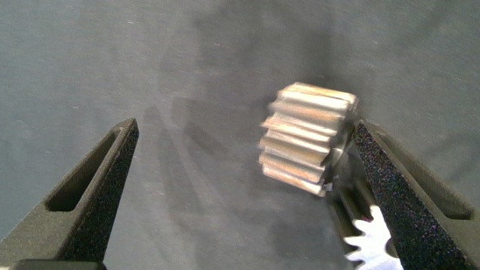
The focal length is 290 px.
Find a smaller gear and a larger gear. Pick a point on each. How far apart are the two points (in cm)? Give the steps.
Smaller gear: pixel (306, 139), depth ~ 12.3 cm
Larger gear: pixel (375, 255), depth ~ 12.6 cm
Difference in the image plane ~ 6.1 cm
Depth difference = 12.6 - 12.3 = 0.3 cm
Total distance = sqrt(difference in the image plane**2 + depth difference**2) = sqrt(6.1**2 + 0.3**2) = 6.1 cm
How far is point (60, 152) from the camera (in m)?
0.17
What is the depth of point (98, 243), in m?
0.08
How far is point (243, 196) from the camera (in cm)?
16.3
